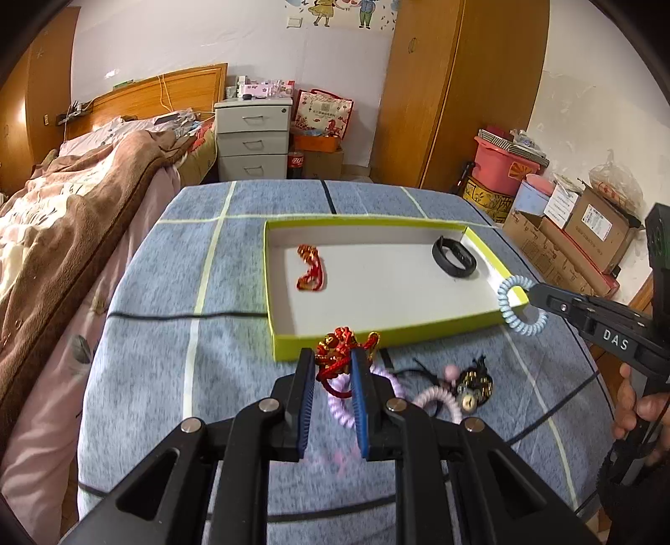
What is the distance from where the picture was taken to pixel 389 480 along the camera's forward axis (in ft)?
0.43

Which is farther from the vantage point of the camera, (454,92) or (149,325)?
(454,92)

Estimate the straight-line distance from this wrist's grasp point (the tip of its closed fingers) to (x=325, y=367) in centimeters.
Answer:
1.8

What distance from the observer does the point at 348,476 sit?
0.13 meters

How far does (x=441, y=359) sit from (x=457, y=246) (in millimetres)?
173

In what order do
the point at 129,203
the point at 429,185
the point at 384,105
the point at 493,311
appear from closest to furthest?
the point at 493,311 → the point at 129,203 → the point at 429,185 → the point at 384,105

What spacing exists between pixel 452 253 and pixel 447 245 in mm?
13

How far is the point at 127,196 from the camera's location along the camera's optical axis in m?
0.47

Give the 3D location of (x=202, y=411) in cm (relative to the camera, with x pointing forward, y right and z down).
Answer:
(14.8, -8.9, 8.5)

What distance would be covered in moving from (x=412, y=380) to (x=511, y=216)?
0.79 metres

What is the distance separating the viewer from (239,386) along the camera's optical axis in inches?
6.69

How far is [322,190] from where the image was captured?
40.2 cm

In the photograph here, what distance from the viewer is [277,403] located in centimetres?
7.4

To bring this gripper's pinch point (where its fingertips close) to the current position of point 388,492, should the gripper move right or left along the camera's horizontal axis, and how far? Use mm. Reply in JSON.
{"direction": "right", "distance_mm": 37}

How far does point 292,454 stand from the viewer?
6.0cm

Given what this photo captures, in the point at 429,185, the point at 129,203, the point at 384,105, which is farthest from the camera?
the point at 384,105

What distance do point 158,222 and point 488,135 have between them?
3.995 ft

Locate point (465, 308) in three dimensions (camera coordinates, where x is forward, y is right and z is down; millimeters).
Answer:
(254, 147, 21)

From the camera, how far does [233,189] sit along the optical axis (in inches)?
14.84

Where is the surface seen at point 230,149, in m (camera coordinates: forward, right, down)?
(1.132, -0.523, -0.725)

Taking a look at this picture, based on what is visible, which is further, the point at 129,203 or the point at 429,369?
the point at 129,203

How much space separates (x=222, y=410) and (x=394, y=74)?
1.78 meters

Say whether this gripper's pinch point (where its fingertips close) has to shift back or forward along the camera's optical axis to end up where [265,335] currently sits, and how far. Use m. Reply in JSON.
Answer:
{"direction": "forward", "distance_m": 0.073}

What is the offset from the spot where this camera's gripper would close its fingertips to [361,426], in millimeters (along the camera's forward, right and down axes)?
(-62, 9, 6)

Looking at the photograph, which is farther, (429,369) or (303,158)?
(303,158)

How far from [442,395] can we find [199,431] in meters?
0.17

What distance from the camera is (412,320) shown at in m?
0.23
